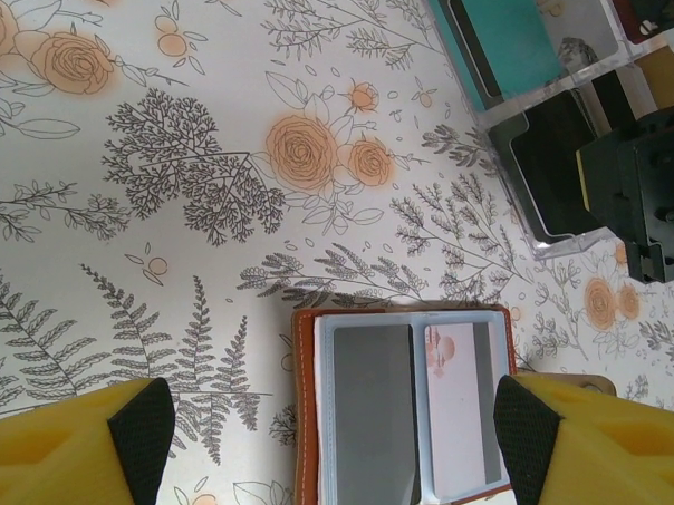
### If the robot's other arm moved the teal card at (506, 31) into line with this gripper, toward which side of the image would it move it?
left

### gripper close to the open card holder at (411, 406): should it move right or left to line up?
right

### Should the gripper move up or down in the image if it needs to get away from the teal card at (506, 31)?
down

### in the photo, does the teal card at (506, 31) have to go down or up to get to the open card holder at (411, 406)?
down

